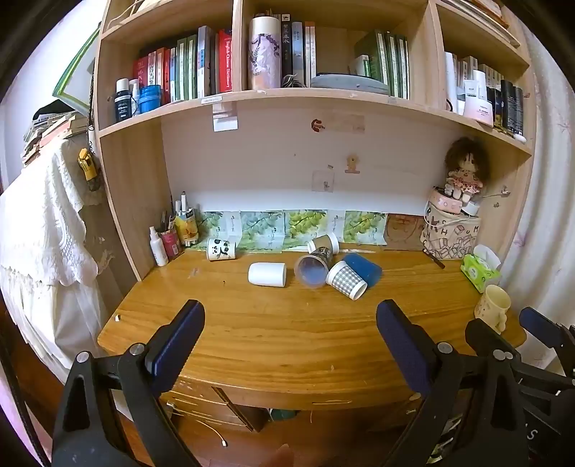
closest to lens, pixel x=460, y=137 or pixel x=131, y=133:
Pixel x=131, y=133
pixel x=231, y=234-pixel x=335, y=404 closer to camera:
Pixel x=335, y=404
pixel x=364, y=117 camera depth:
0.56m
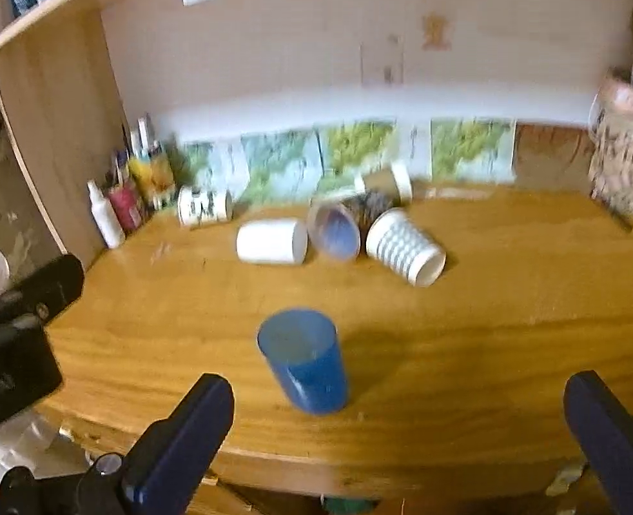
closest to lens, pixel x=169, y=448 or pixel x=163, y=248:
Pixel x=169, y=448
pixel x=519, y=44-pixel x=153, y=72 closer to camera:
Pixel x=519, y=44
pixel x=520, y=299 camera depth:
0.43m
